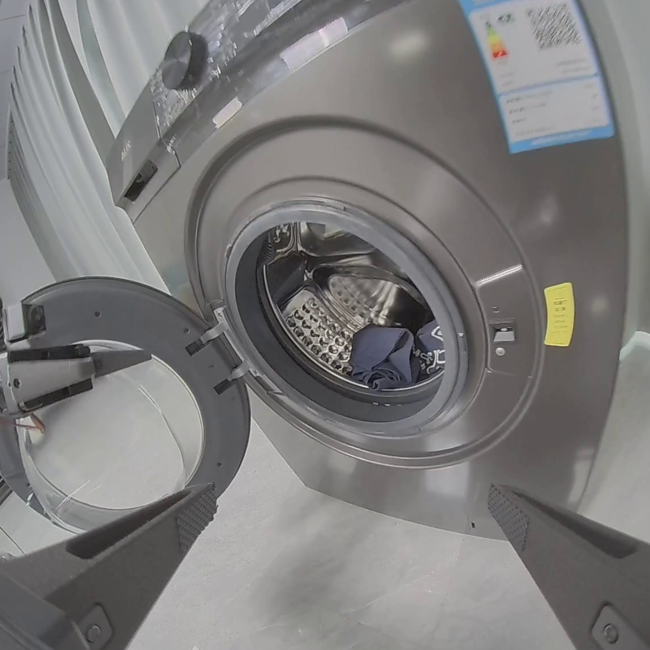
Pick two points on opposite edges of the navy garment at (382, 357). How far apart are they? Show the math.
Real size ≈ 12.2 cm
Opposite edges: (351, 354), (419, 362)
Size in the image = √((419 - 351)² + (362 - 354)²) = 68 px
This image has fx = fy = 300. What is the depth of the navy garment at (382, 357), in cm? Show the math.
Distance from the camera = focal length · real size / size in the image = 300 · 12.2 / 68 = 53.8 cm
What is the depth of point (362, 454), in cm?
46.6
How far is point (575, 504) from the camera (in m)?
0.30
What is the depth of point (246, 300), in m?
0.41
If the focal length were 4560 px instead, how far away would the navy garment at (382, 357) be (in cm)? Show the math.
Distance from the camera = focal length · real size / size in the image = 4560 · 12.2 / 68 = 818.1 cm
